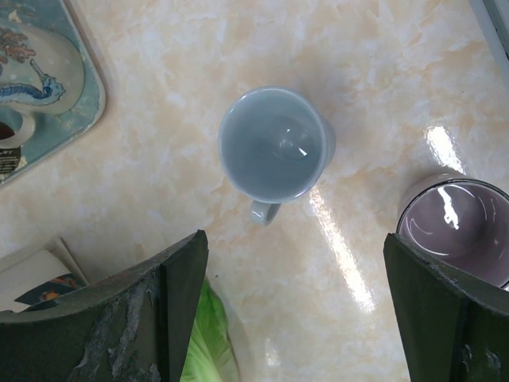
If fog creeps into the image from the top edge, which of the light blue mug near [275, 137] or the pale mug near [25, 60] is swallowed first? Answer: The pale mug
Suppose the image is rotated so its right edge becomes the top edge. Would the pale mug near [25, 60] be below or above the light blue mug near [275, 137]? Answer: Below
